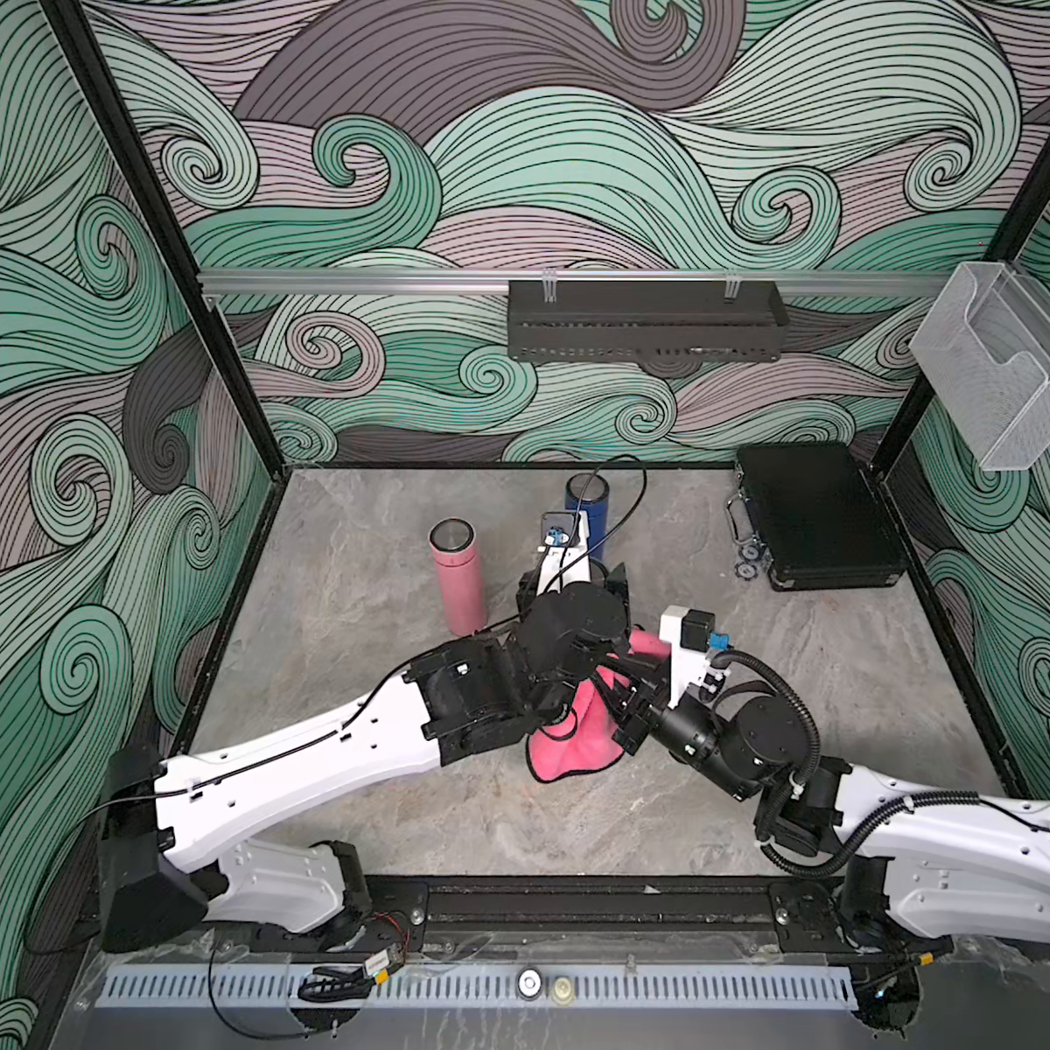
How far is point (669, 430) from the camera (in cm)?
122.4
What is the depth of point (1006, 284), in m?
0.899
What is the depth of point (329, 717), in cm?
45.4
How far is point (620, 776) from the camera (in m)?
0.860
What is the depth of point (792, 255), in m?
0.960
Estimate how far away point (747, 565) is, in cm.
108.7
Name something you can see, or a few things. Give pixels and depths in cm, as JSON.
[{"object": "white slotted cable duct", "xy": [714, 989], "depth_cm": 70.7}, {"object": "metal rings on case", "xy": [742, 522], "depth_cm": 114.6}, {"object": "black base rail", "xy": [418, 913], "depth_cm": 74.4}]
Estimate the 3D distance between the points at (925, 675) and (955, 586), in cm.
20.0
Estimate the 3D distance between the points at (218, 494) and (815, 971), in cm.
108.9
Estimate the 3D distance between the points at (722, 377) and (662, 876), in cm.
79.7
